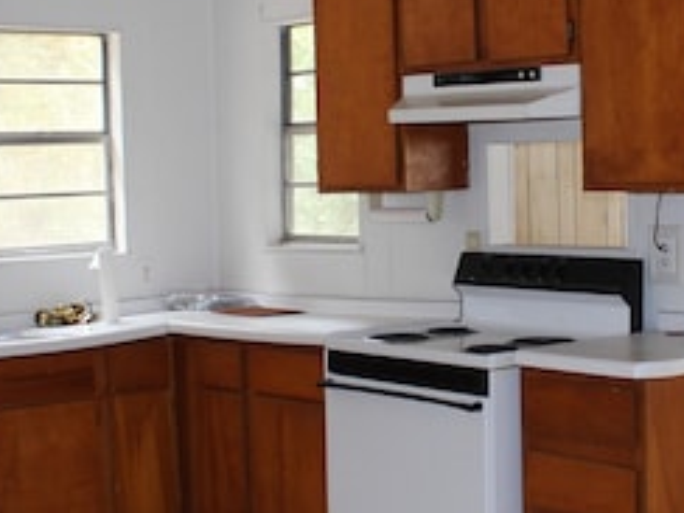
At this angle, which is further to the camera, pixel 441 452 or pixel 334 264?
pixel 334 264

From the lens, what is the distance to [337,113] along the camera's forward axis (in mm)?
5061

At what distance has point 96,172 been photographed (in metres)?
5.91

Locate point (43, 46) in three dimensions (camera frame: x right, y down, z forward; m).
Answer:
(-1.16, -0.83, 5.75)

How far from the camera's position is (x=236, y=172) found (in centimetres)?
610

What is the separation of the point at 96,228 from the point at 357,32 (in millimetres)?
1556

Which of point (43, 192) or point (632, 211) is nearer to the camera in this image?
point (632, 211)

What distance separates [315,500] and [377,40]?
5.15 ft

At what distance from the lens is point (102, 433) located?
518 centimetres

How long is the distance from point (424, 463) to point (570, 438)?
52cm

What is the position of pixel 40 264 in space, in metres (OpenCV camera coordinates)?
(-1.15, 0.03, 5.63)

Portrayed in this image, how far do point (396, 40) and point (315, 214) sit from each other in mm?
1201

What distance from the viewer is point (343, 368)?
4499 millimetres

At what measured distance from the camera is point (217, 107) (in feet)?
20.2

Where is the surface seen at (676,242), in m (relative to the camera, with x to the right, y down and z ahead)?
(1.04, -0.04, 4.34)

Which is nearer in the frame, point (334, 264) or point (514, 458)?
point (514, 458)

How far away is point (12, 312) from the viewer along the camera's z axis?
5.58 meters

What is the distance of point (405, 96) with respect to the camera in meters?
4.82

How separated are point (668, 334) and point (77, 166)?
265 centimetres

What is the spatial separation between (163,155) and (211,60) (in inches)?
18.6

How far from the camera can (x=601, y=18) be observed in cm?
411
